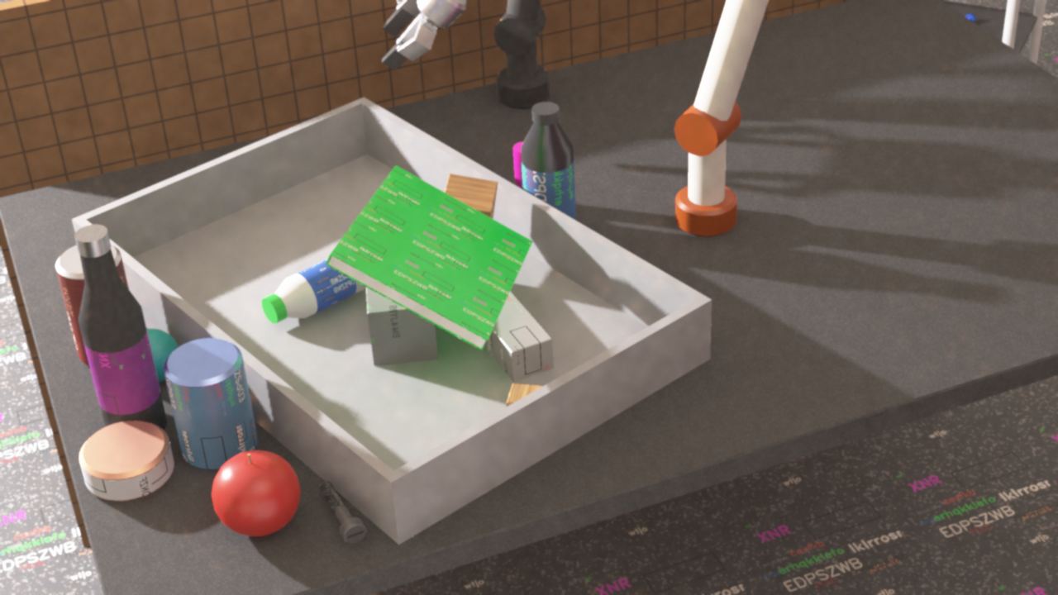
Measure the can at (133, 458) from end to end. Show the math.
True span ≈ 8.2 cm
Opposite edges: (83, 471), (170, 450)
Span in pixels = √((170 - 83)² + (471 - 450)²) = 89 px
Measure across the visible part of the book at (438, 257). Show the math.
True span ≈ 16.8 cm
Opposite edges: (360, 214), (508, 295)
Span in pixels = √((508 - 360)² + (295 - 214)²) = 169 px
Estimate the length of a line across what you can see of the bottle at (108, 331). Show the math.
True span ≈ 5.8 cm
Opposite edges: (83, 337), (145, 323)
Span in pixels = √((145 - 83)² + (337 - 323)²) = 64 px
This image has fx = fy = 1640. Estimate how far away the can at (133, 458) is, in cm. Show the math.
Distance = focal length · true span / span in pixels = 1640 · 8.2 / 89 = 151.1 cm
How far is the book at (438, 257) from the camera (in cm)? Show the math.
Distance = focal length · true span / span in pixels = 1640 · 16.8 / 169 = 163.0 cm
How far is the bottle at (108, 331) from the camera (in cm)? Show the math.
Distance = focal length · true span / span in pixels = 1640 · 5.8 / 64 = 148.6 cm
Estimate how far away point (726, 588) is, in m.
2.315
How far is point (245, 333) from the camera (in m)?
1.761
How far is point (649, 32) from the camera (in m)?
2.344
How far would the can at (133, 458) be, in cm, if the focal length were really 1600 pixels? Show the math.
Distance = focal length · true span / span in pixels = 1600 · 8.2 / 89 = 147.4 cm
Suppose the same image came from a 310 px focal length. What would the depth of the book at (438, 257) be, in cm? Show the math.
Distance = focal length · true span / span in pixels = 310 · 16.8 / 169 = 30.8 cm
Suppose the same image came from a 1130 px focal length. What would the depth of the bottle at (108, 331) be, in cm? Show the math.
Distance = focal length · true span / span in pixels = 1130 · 5.8 / 64 = 102.4 cm
